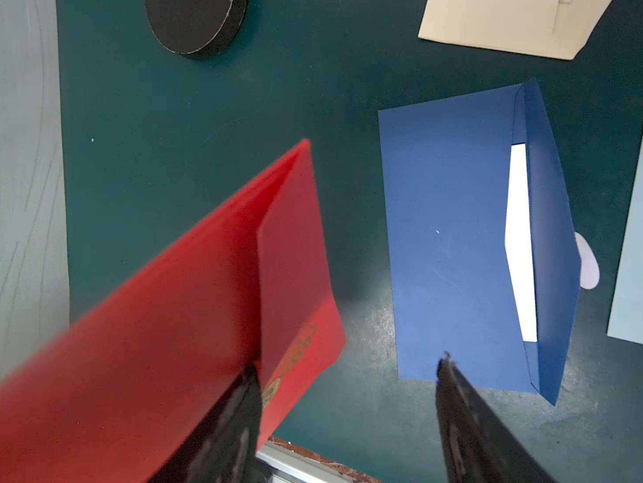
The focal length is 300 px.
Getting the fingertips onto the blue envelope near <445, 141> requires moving 3in right, 1in up and 7in forward.
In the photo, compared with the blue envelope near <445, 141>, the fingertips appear lower.
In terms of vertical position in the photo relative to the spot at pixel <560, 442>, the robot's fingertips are further up.
